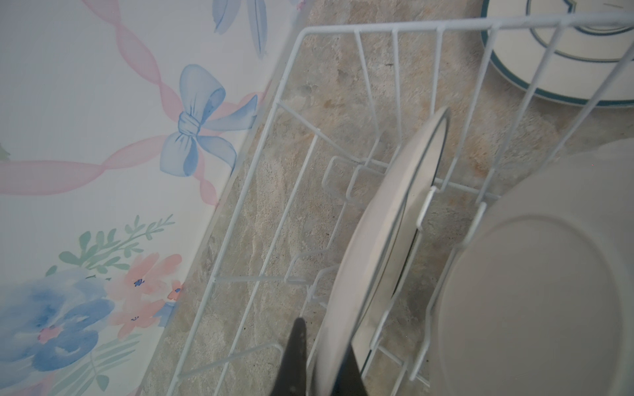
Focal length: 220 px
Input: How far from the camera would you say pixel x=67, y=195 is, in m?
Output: 0.245 meters
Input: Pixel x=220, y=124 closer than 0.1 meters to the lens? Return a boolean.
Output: False
